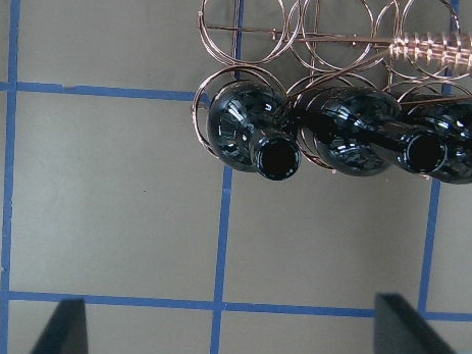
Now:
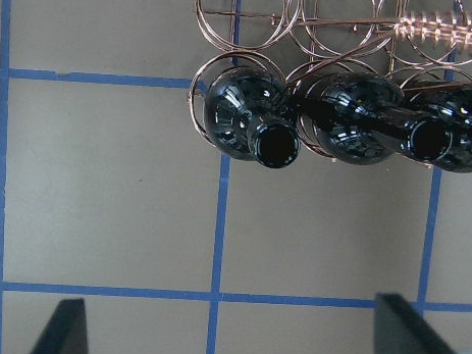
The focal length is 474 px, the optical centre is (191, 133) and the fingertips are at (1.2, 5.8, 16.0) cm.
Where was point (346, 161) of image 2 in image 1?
[345, 173]
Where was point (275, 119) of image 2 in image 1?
[277, 133]
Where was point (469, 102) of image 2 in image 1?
[465, 116]
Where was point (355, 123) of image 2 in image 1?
[354, 136]
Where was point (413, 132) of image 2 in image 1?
[409, 145]
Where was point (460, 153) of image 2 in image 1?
[456, 165]
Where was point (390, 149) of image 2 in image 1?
[388, 161]
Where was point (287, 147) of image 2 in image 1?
[289, 160]
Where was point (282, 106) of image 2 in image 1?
[283, 119]
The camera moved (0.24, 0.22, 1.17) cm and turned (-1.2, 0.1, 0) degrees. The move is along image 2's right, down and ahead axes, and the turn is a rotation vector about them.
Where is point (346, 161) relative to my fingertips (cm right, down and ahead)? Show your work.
Match in image 1: (345, 173)
Lens distortion: small
Without the rotation = (345, 173) rotated by (1.2, -0.1, 0) degrees = (344, 163)
Parallax in x = 344 - 346 = -2 px, too small to triangulate
Depth ~ 35.9 cm
Right of the camera = (x - centre x) * depth / focal length = (346 - 191) * 35.9 / 474 = 11.7 cm
Down from the camera = (y - centre y) * depth / focal length = (161 - 133) * 35.9 / 474 = 2.1 cm
Offset = (right, down, depth) - fingertips = (11.7, 2.1, 35.9) - (1.2, 5.8, 16.0) = (10.5, -3.7, 19.9) cm
Between the fingers? no
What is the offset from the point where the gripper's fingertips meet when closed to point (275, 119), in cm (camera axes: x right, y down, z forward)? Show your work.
Match in image 1: (277, 133)
Lens distortion: small
Without the rotation = (277, 133) rotated by (1.2, -0.1, 0) degrees = (276, 123)
Parallax in y = 123 - 119 = 4 px, too small to triangulate
Depth ~ 26.1 cm
Right of the camera = (x - centre x) * depth / focal length = (275 - 191) * 26.1 / 474 = 4.6 cm
Down from the camera = (y - centre y) * depth / focal length = (119 - 133) * 26.1 / 474 = -0.8 cm
Offset = (right, down, depth) - fingertips = (4.6, -0.8, 26.1) - (1.2, 5.8, 16.0) = (3.4, -6.6, 10.1) cm
Between the fingers? no
